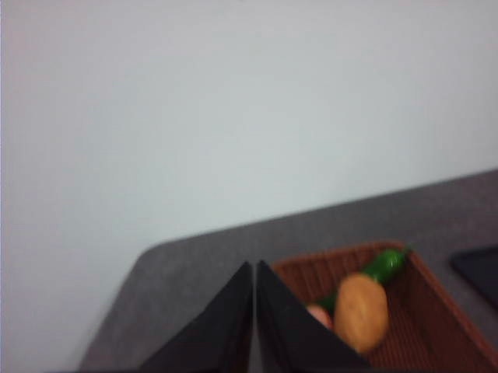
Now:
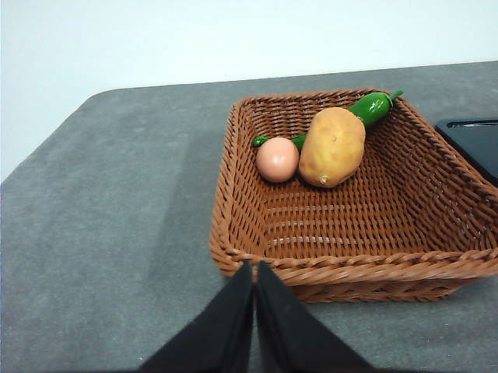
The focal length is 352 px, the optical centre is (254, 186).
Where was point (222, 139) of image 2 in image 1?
hidden
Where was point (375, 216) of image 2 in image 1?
out of view
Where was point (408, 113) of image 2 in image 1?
[421, 274]
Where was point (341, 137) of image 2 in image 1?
[366, 310]
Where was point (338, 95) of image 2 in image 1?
[356, 252]
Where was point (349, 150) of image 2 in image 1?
[375, 322]
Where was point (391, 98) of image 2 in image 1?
[402, 254]
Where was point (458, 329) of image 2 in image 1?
out of view
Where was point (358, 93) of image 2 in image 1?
[374, 248]
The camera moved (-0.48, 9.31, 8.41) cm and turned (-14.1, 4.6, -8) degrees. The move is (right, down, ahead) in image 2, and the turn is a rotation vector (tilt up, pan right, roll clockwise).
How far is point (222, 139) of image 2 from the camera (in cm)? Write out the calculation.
In image 1: hidden, so can't triangulate
Depth ≈ 48.5 cm
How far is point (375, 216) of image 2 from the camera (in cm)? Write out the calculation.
In image 1: out of view, so can't triangulate
Depth ≈ 31.3 cm
